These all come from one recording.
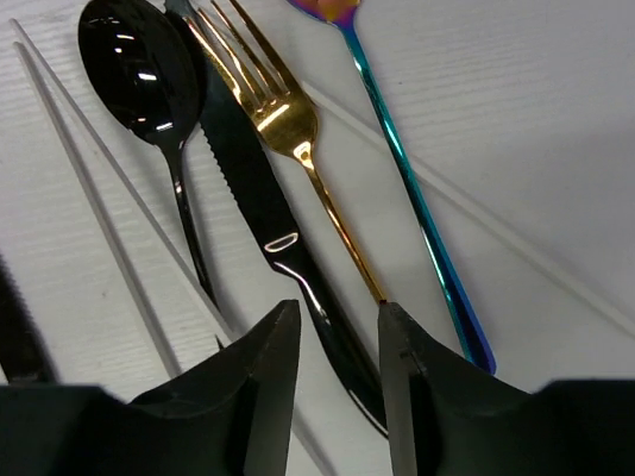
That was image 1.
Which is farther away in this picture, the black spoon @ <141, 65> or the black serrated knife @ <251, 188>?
black serrated knife

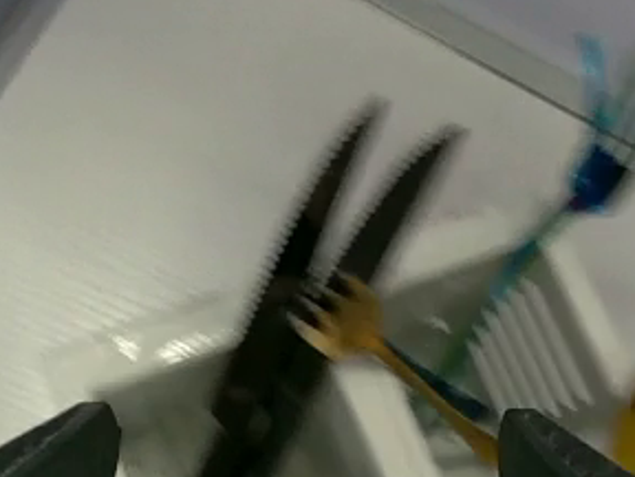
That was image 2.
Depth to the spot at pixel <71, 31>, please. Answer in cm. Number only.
45.1

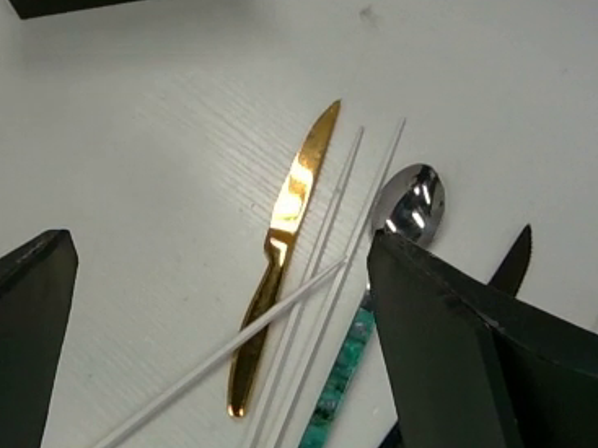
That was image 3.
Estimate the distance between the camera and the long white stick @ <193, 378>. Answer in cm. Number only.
38.3

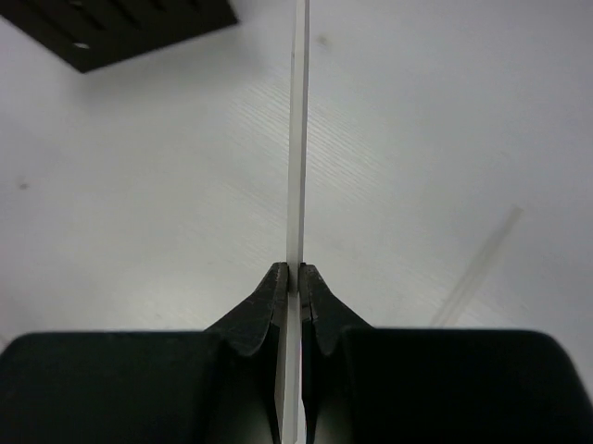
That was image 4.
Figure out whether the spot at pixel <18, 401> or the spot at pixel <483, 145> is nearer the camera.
spot at pixel <18, 401>

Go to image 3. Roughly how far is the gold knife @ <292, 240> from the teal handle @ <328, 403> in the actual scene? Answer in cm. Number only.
9.9

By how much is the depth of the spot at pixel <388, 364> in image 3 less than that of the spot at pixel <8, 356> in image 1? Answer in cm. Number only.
7.5

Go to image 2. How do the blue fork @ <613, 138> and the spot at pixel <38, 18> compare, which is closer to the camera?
blue fork @ <613, 138>

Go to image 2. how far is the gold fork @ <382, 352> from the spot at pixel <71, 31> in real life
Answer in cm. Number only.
27.1

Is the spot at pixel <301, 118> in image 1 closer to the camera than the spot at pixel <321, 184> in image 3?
yep

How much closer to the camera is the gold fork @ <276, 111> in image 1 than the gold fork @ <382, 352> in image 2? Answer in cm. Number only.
9.0

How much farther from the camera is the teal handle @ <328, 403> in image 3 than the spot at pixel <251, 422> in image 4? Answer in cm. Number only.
32.2

